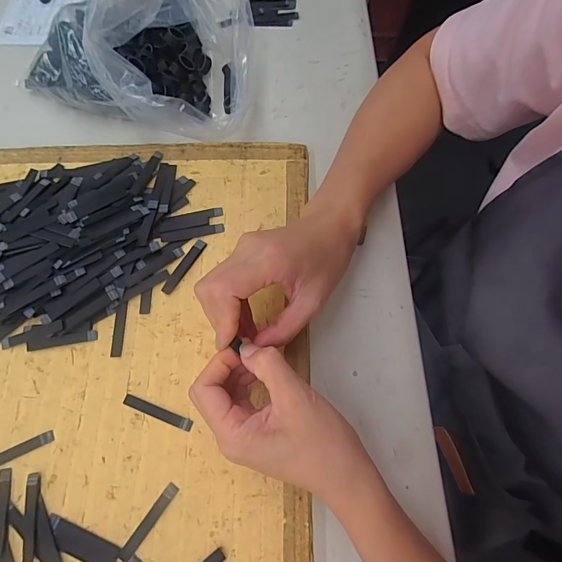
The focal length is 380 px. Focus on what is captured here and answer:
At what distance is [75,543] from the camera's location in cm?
26.0

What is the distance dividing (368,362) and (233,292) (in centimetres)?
15.6

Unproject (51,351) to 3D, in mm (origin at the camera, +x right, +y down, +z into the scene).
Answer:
(-202, 62, 314)

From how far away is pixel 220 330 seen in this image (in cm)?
24.9

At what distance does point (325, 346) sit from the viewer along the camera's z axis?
13.23 inches

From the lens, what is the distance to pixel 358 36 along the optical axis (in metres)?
0.484

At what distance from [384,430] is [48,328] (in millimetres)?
300

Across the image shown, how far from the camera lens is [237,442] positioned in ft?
0.741

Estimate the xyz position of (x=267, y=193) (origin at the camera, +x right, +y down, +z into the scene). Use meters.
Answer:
(-0.014, -0.085, 0.378)

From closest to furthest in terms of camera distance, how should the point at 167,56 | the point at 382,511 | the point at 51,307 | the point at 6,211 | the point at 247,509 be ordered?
1. the point at 382,511
2. the point at 247,509
3. the point at 51,307
4. the point at 6,211
5. the point at 167,56

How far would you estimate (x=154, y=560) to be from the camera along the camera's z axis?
0.846 feet

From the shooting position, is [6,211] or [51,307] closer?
[51,307]

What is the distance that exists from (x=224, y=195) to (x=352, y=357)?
0.199 m

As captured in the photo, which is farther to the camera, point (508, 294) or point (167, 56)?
point (167, 56)

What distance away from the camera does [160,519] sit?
0.268 meters

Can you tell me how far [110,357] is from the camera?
313 millimetres

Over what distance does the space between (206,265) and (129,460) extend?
17.7 centimetres

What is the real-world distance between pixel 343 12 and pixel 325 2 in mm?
30

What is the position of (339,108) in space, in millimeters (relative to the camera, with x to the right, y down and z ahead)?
(63, -191, 436)

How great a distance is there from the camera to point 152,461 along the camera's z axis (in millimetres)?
283

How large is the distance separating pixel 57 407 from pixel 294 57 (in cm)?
45.8

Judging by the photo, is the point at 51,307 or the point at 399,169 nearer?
the point at 51,307

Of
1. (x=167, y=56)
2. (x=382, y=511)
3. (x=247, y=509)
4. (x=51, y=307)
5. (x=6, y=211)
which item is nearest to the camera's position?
(x=382, y=511)
